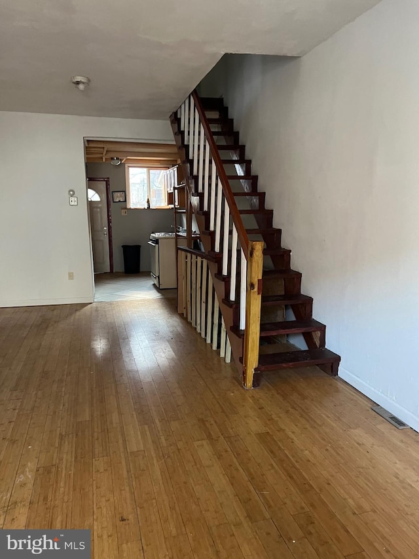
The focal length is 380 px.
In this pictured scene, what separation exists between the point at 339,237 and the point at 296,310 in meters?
0.83

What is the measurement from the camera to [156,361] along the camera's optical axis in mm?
3225

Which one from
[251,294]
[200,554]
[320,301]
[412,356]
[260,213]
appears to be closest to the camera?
[200,554]

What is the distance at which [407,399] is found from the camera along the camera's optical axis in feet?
7.43

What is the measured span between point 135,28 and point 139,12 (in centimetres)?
22

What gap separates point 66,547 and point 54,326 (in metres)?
3.05

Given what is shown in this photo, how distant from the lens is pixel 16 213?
194 inches

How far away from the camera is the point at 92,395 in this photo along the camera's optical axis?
2.65m

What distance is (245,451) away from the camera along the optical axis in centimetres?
203

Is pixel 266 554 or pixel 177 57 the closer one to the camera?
pixel 266 554

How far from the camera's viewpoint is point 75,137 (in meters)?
4.98

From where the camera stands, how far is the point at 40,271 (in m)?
5.13

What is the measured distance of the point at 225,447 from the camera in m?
2.06

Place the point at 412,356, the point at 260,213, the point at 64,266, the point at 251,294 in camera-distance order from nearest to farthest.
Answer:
the point at 412,356 → the point at 251,294 → the point at 260,213 → the point at 64,266

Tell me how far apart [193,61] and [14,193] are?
306cm

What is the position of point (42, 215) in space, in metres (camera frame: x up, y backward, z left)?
(0.85, -5.04, 2.22)

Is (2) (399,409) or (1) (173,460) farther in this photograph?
(2) (399,409)

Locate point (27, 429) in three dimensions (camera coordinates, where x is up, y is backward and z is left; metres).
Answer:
(-0.89, -2.24, 1.08)

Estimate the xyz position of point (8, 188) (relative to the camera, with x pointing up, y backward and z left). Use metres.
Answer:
(1.17, -4.86, 2.59)

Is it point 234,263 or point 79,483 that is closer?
point 79,483

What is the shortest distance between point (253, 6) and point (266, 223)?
2023 mm

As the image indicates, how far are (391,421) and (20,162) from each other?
16.2ft

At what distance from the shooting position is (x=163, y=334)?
12.9ft
